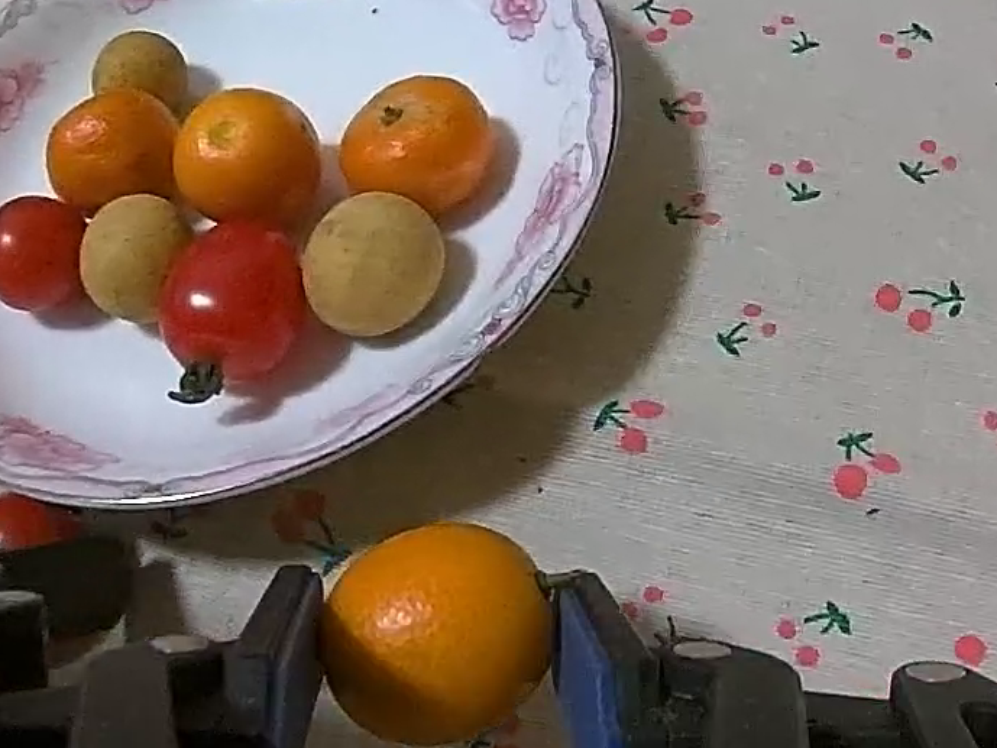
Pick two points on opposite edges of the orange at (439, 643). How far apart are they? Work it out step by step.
Actual size ≈ 2.8 cm
Edge pixels: (390, 537), (480, 732)
Size in pixels = √((480 - 390)² + (732 - 537)²) = 215 px
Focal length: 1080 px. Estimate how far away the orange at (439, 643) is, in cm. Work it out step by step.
Distance from the camera = focal length · actual size / size in pixels = 1080 · 2.8 / 215 = 14.1 cm
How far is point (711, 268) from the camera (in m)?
0.229
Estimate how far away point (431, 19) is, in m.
0.270
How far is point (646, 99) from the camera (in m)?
0.257
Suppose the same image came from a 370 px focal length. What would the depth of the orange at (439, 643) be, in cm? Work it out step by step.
Distance from the camera = focal length · actual size / size in pixels = 370 · 2.8 / 215 = 4.8 cm
